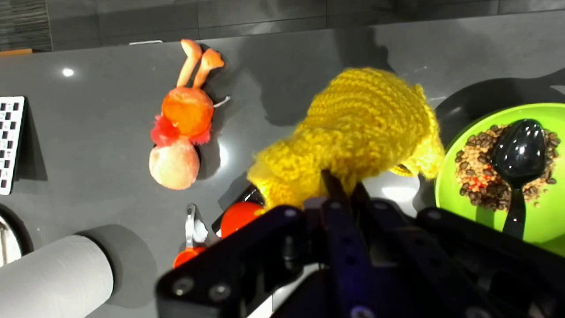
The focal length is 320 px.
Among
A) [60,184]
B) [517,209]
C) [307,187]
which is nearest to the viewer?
[307,187]

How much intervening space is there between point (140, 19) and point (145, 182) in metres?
1.28

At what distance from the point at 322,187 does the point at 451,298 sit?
0.10 metres

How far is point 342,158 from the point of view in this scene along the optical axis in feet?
0.53

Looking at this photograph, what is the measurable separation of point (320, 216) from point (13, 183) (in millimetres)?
867

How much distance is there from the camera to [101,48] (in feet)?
1.90

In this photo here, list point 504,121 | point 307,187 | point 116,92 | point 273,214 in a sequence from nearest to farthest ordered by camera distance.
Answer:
point 273,214 → point 307,187 → point 504,121 → point 116,92

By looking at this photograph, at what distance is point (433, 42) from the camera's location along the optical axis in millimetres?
419

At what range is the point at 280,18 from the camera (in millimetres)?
1355

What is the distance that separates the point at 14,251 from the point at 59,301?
0.28 metres

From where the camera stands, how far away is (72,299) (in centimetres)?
57.4

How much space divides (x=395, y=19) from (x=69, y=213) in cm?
121.1

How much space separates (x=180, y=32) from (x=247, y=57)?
1186mm

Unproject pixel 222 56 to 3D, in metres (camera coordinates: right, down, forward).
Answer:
(-0.096, -0.164, 0.513)

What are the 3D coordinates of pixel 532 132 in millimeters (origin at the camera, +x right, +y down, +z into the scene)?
(287, -31, 373)

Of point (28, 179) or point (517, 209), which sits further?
point (28, 179)

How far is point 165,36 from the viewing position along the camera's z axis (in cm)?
154.8

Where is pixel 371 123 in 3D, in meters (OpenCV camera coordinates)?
(0.048, -0.020, 0.175)

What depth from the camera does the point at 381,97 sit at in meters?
0.19

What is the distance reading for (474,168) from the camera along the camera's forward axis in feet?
1.37

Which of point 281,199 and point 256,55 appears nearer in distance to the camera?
point 281,199

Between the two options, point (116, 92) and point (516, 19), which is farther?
point (116, 92)

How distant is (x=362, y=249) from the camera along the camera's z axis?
9.4cm
